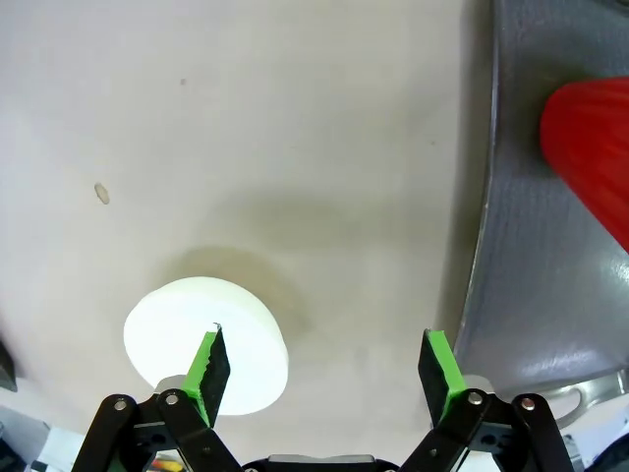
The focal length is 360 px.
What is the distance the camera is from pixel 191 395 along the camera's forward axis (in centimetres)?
10.2

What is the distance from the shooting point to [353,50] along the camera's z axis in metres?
0.170

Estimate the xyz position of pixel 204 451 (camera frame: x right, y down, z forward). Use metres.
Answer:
(-0.028, 0.052, 0.077)

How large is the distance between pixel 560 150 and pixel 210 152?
20.0 centimetres

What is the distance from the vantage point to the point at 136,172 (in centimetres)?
20.8

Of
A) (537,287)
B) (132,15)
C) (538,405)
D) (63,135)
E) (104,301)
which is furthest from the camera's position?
(104,301)

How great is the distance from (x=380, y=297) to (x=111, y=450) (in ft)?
0.657

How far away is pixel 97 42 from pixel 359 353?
291 millimetres

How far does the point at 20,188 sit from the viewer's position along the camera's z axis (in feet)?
0.705

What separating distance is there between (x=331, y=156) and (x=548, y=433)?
17.2 centimetres

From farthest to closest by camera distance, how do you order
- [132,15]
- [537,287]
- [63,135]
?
1. [537,287]
2. [63,135]
3. [132,15]

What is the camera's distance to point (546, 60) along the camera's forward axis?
0.517ft

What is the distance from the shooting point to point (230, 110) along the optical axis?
0.189 metres

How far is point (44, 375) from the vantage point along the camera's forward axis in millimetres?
333

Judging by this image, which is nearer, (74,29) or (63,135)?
(74,29)

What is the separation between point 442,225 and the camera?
8.52 inches

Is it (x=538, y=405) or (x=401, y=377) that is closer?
(x=538, y=405)

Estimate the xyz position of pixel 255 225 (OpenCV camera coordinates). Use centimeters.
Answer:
(-3.8, -1.2, 22.3)

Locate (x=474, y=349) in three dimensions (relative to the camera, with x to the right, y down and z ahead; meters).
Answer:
(0.129, 0.086, 0.263)

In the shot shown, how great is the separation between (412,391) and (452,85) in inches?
9.97

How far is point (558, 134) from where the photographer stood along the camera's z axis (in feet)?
0.508

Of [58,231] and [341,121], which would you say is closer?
[341,121]

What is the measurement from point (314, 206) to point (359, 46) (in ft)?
0.319
